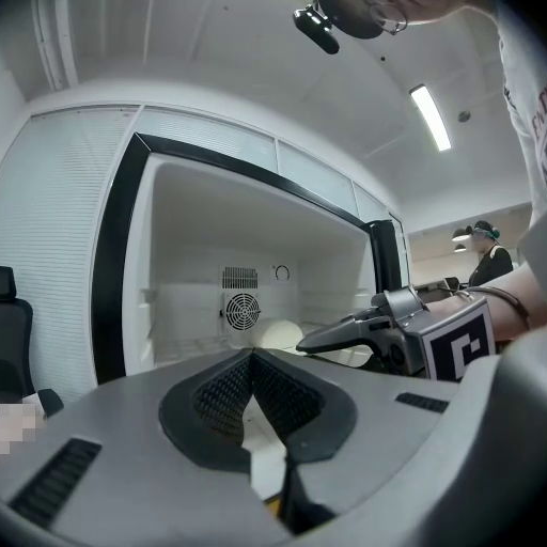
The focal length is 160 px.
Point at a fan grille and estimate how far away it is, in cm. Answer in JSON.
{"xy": [241, 310], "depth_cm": 33.9}
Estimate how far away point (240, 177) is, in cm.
13.9
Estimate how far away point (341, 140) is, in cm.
166.1
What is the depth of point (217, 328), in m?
0.315
